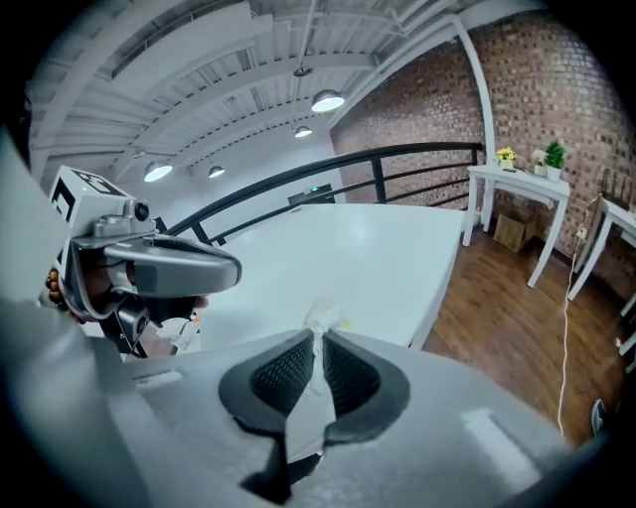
* **pixel (444, 155) rearward offset from the tabletop seen at (368, 248):** 50.9 inches.
* **pixel (209, 230) rearward offset from pixel (374, 259):** 172.5 inches.
* **pixel (434, 138) rearward offset from pixel (316, 329):** 58.4 inches.
